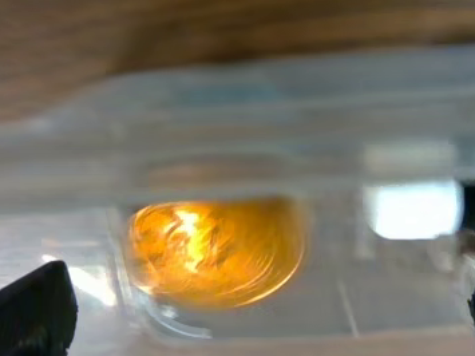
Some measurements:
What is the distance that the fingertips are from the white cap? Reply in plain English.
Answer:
From the fingertips, the distance to the white cap comes to 4.9 cm.
